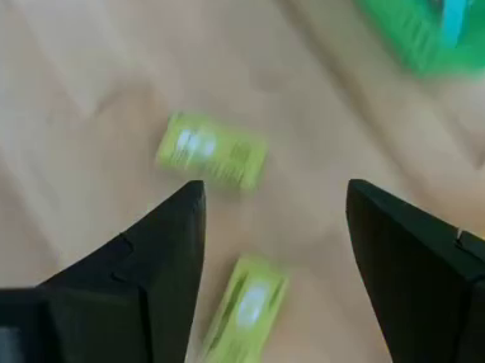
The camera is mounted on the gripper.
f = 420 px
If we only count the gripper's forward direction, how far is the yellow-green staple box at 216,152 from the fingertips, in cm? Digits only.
10.3
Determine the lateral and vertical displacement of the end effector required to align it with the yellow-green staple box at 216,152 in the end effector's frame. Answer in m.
0.027 to the left, 0.030 down
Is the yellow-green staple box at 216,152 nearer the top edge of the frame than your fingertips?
yes
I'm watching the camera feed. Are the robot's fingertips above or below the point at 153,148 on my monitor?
below
